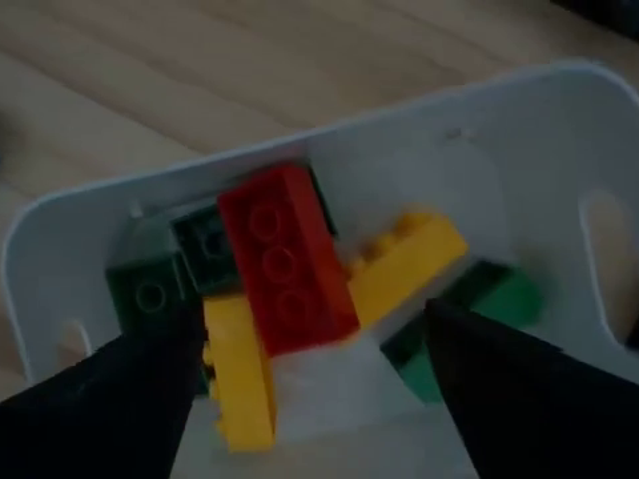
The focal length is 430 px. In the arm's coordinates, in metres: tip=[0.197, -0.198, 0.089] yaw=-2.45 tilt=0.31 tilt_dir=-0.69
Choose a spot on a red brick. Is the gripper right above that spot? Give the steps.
Red brick: pixel (286, 260)
Going straight down, the gripper lands at: (313, 287)
Gap right in the image ≈ -0.010 m
Gap up in the image ≈ 0.010 m
Image right, in the arm's axes = (cos(yaw), sin(yaw)) = (cos(-2.45), sin(-2.45)) = (-0.770, -0.638)
Image up, in the arm's axes = (-sin(yaw), cos(yaw)) = (0.638, -0.770)
Move = gap right · image right + gap up · image up = -0.010 · (-0.770, -0.638) + 0.010 · (0.638, -0.770) = (0.014, -0.001) m
Target = tip + move = (0.197, -0.198) + (0.014, -0.001) = (0.211, -0.199) m
Distance to move = √(0.014² + (-0.001)²) = 0.014 m
Lined up (within 0.02 m)? 0.014 < 0.02, so yes
